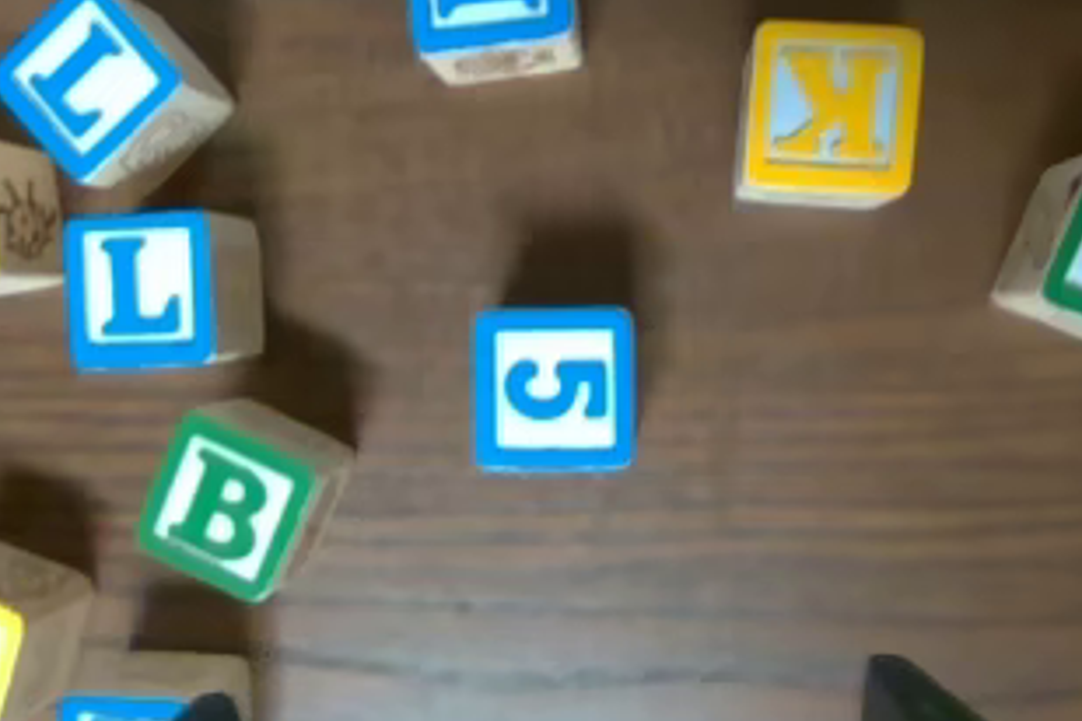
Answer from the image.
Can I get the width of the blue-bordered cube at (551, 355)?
3.0 centimeters
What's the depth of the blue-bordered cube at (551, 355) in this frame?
21.4 centimeters
